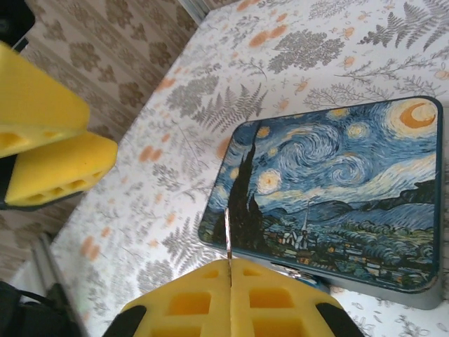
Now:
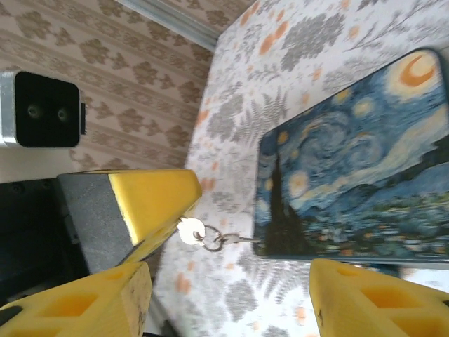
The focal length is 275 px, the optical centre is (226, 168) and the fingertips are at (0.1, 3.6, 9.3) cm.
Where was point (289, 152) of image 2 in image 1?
[267, 148]
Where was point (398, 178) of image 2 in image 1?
[374, 205]
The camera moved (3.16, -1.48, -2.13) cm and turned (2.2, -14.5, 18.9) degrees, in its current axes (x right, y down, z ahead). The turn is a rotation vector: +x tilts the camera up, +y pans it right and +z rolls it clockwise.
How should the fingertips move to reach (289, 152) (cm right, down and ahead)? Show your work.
Same point in image 1: (267, 148)
Lens distortion: small
Corrected for the turn = (267, 148) rotated by (-2.2, 14.5, -18.9) degrees = (333, 132)
Parallax in x = 333 - 289 = 44 px
Pixels from centre = 333 - 226 = 107 px
Depth = (focal length * move right - pixels from centre * move ahead) / parallax = (275 * 3.16 - 107 * (-2.13)) / 44 = (869 - (-227.91)) / 44 = 1096.91 / 44 = 24.9 cm
Right of the camera = (x - centre x) * depth / focal length = (289 - 226) * 24.9 / 275 = 5.7 cm
Down from the camera = (y - centre y) * depth / focal length = (152 - 168) * 24.9 / 275 = -1.4 cm
From the fingertips = (right, down, depth) - fingertips = (5.7, -1.4, 24.9) - (0.1, 3.6, 9.3) = (5.6, -5.0, 15.6) cm
Is that point where the fingertips would close? no
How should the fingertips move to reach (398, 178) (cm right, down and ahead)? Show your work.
Same point in image 1: (374, 205)
Lens distortion: small
Corrected for the turn = (374, 205) rotated by (-2.2, 14.5, -18.9) degrees = (487, 151)
Parallax in x = 487 - 398 = 89 px
Pixels from centre = 487 - 226 = 261 px
Depth = (focal length * move right - pixels from centre * move ahead) / parallax = (275 * 3.16 - 261 * (-2.13)) / 89 = (869 - (-555.93)) / 89 = 1424.93 / 89 = 16.0 cm
Right of the camera = (x - centre x) * depth / focal length = (398 - 226) * 16.0 / 275 = 10.0 cm
Down from the camera = (y - centre y) * depth / focal length = (178 - 168) * 16.0 / 275 = 0.6 cm
From the fingertips = (right, down, depth) - fingertips = (10.0, 0.6, 16.0) - (0.1, 3.6, 9.3) = (9.9, -3.0, 6.7) cm
Is that point where the fingertips would close? no
